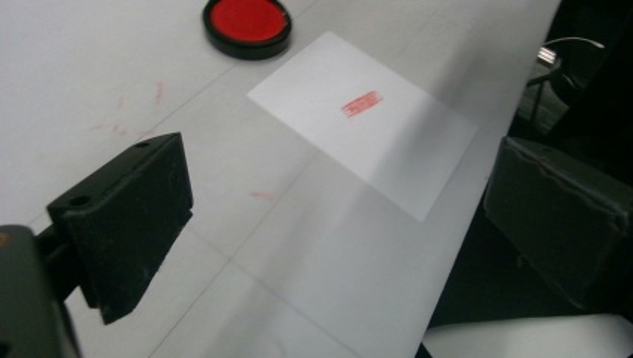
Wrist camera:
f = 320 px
The true length of the paper, not its pixel size, is 0.15 metres.
Seen from the camera, the paper lies at a depth of 0.24 metres.
